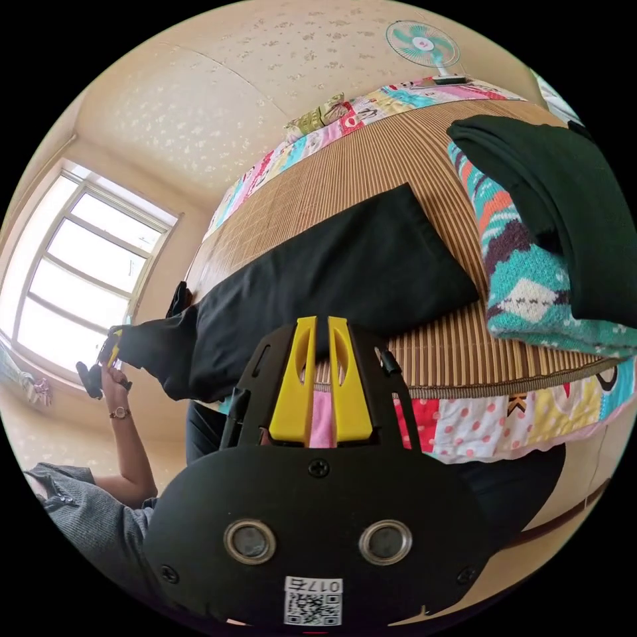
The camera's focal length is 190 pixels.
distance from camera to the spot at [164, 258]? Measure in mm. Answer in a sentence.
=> The distance from the camera to the spot at [164, 258] is 1271 millimetres.
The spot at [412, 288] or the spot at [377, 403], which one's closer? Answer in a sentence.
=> Between the spot at [377, 403] and the spot at [412, 288], the one more in the foreground is the spot at [377, 403].
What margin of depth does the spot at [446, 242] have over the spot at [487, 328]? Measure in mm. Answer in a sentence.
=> Along the optical axis, the spot at [446, 242] is offset behind the spot at [487, 328] by 48 millimetres.
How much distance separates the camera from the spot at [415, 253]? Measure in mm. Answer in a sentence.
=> From the look of it, the spot at [415, 253] is 187 millimetres from the camera.
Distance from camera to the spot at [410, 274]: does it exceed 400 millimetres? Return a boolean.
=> false
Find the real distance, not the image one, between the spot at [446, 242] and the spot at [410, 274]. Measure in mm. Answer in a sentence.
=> The direct distance between the spot at [446, 242] and the spot at [410, 274] works out to 76 millimetres.
